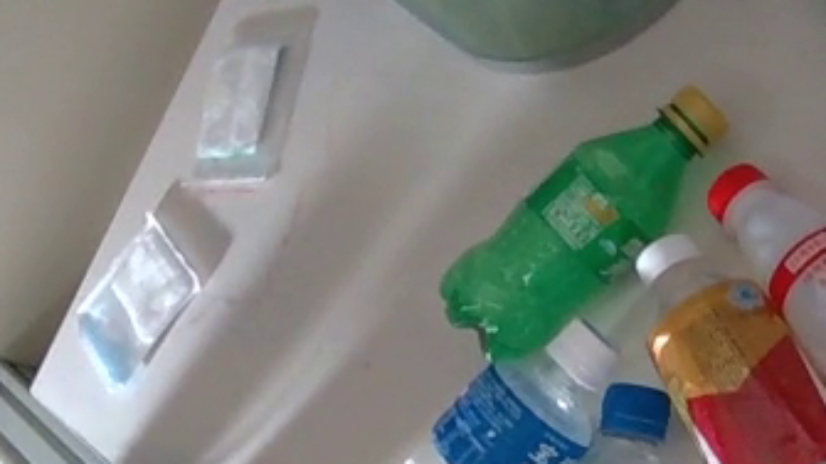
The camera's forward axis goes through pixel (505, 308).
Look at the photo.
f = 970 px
Tell me the coordinates of the green bottle in the camera's frame of reference, where the axes are x right, y down, z forward, in inches.
1.3, -1.4, 17.8

